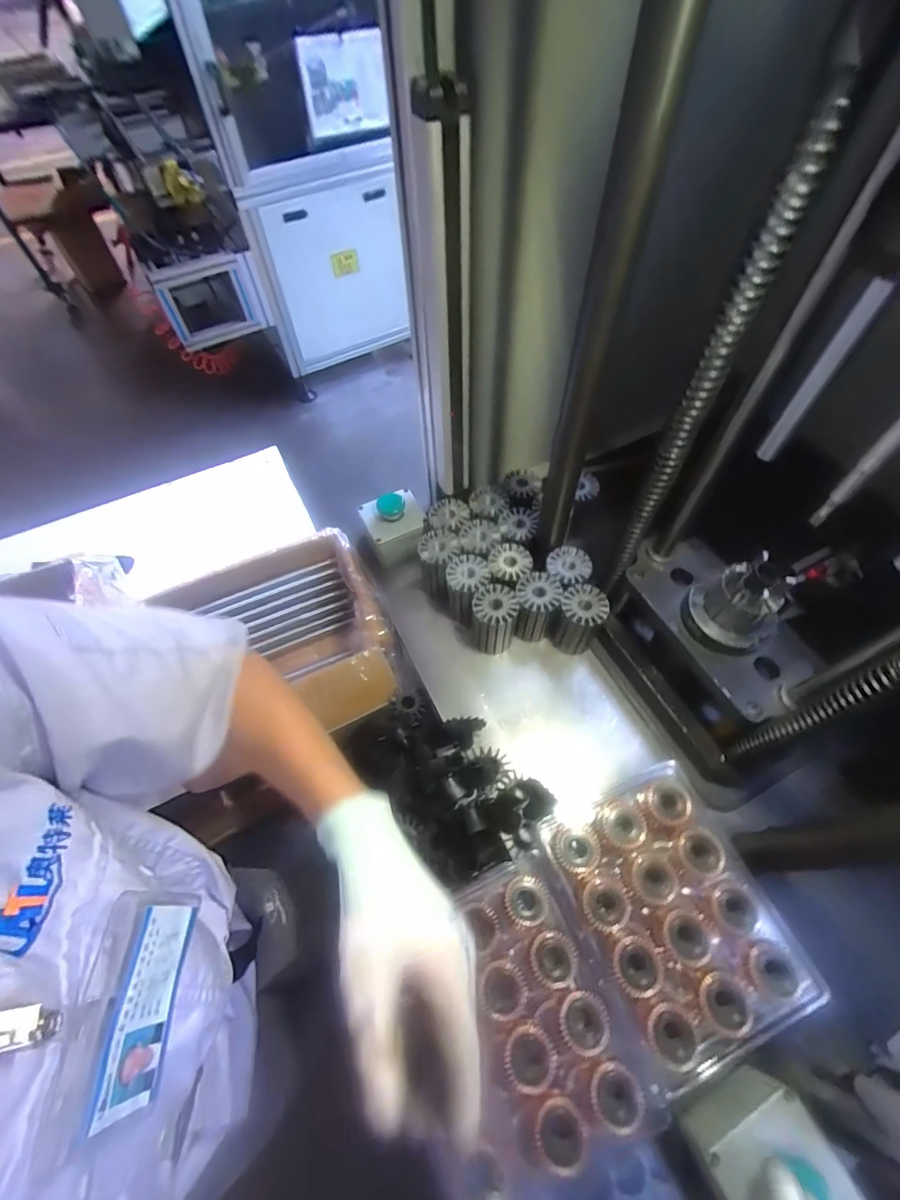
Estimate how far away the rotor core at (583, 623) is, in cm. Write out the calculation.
Edges: (593, 585), (565, 654)
Real size ~ 9.0 cm
Apparent size = sqrt((593 - 565)**2 + (654 - 585)**2) = 74 px
Focal length ~ 470 px
Distance from the camera = focal length * real size / apparent size = 470 * 9.0 / 74 = 57.2 cm
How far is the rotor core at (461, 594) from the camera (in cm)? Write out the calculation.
Edges: (480, 555), (452, 620)
Real size ~ 8.8 cm
Apparent size = sqrt((480 - 452)**2 + (620 - 555)**2) = 71 px
Distance from the camera = focal length * real size / apparent size = 470 * 8.8 / 71 = 58.3 cm
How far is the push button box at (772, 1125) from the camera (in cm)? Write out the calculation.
Edges: (742, 1066), (830, 1199)
Real size ~ 11.6 cm
Apparent size = sqrt((830 - 742)**2 + (1199 - 1066)**2) = 159 px
Distance from the camera = focal length * real size / apparent size = 470 * 11.6 / 159 = 34.3 cm
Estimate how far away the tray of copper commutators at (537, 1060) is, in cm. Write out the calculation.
Edges: (504, 864), (628, 1199)
Real size ~ 28.9 cm
Apparent size = sqrt((628 - 504)**2 + (1199 - 864)**2) = 357 px
Distance from the camera = focal length * real size / apparent size = 470 * 28.9 / 357 = 38.0 cm
